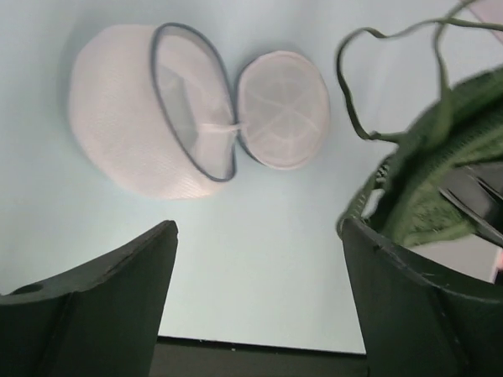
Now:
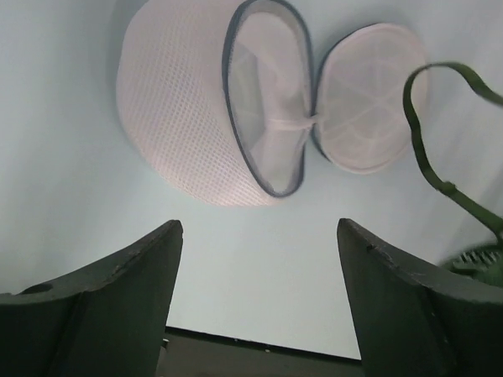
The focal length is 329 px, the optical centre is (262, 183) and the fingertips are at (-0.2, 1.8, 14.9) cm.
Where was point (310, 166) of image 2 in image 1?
[241, 163]
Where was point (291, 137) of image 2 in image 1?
[221, 137]
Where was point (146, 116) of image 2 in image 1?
[96, 127]
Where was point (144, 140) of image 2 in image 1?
[96, 148]
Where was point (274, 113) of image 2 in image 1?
[203, 119]
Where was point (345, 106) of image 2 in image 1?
[262, 114]
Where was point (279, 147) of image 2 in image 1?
[211, 146]
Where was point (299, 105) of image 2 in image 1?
[223, 114]
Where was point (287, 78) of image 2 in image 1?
[209, 93]
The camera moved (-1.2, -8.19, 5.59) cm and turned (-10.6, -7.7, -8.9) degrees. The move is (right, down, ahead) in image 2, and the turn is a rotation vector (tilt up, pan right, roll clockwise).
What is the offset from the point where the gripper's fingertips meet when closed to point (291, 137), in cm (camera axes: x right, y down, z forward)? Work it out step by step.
In image 1: (221, 137)
Lens distortion: small
Corrected for the turn = (221, 137) rotated by (10.6, 7.7, 8.9) degrees = (277, 71)
Parallax in y = 71 - 137 = -66 px
Pixels from centre = 71 - 183 = -112 px
Depth = (focal length · move down - pixels from centre · move ahead) / parallax = (329 · (-8.19) - (-112) · 5.59) / (-66) = (-2694.51 - (-626.08)) / (-66) = -2068.43 / (-66) = 31.3 cm
Right of the camera = (x - centre x) · depth / focal length = (291 - 262) · 31.3 / 329 = 2.8 cm
Down from the camera = (y - centre y) · depth / focal length = (137 - 183) · 31.3 / 329 = -4.4 cm
Offset = (right, down, depth) - fingertips = (2.8, -4.4, 31.3) - (-0.2, 1.8, 14.9) = (3.0, -6.2, 16.4) cm
Between the fingers? no
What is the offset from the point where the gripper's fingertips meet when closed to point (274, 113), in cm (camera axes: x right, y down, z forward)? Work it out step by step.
In image 1: (203, 119)
Lens distortion: small
Corrected for the turn = (203, 119) rotated by (10.6, 7.7, 8.9) degrees = (262, 49)
Parallax in y = 49 - 113 = -64 px
Pixels from centre = 49 - 183 = -134 px
Depth = (focal length · move down - pixels from centre · move ahead) / parallax = (329 · (-8.19) - (-134) · 5.59) / (-64) = (-2694.51 - (-749.06)) / (-64) = -1945.45 / (-64) = 30.4 cm
Right of the camera = (x - centre x) · depth / focal length = (274 - 262) · 30.4 / 329 = 1.1 cm
Down from the camera = (y - centre y) · depth / focal length = (113 - 183) · 30.4 / 329 = -6.5 cm
Offset = (right, down, depth) - fingertips = (1.1, -6.5, 30.4) - (-0.2, 1.8, 14.9) = (1.3, -8.3, 15.5) cm
Between the fingers? no
